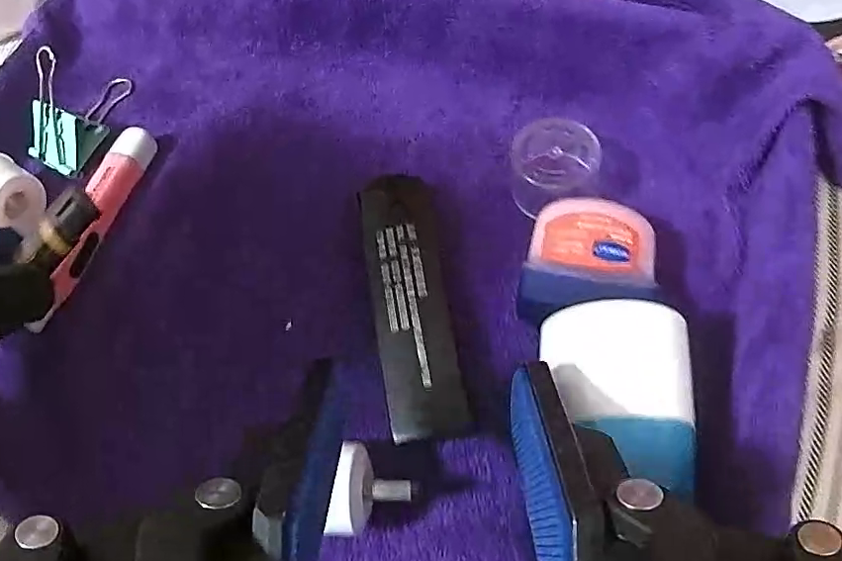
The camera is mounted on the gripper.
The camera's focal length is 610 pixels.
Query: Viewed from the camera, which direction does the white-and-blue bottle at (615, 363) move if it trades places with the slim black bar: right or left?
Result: left
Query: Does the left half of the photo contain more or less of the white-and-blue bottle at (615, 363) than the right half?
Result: less
